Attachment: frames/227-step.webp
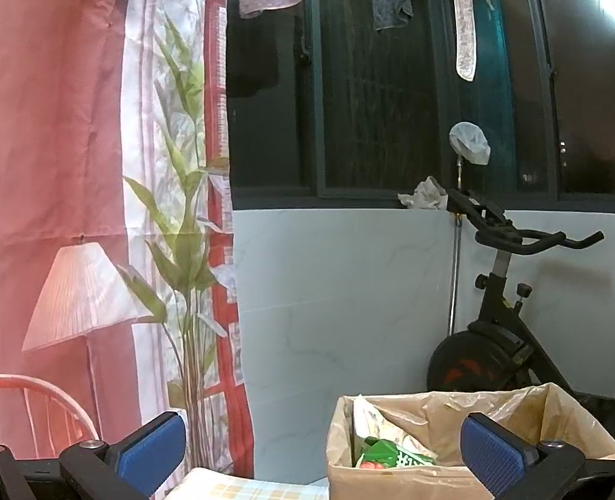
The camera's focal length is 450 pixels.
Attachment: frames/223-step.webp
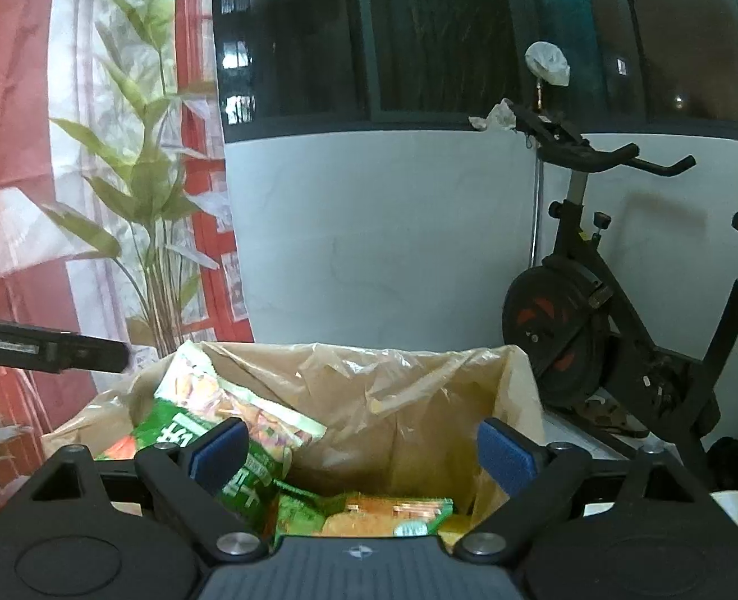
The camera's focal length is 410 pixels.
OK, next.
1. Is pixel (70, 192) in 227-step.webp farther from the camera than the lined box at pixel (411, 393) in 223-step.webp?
Yep.
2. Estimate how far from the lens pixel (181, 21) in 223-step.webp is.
About 0.639 metres.
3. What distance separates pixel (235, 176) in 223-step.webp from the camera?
About 1.072 metres.
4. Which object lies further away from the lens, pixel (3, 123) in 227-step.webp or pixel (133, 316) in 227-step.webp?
Pixel (133, 316) in 227-step.webp.
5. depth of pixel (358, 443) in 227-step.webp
About 0.464 metres.
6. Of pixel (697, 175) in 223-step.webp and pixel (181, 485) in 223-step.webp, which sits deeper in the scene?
Pixel (697, 175) in 223-step.webp.
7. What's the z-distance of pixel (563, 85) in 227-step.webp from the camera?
About 1.587 metres.
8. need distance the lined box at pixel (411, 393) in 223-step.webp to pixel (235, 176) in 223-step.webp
About 0.951 metres.
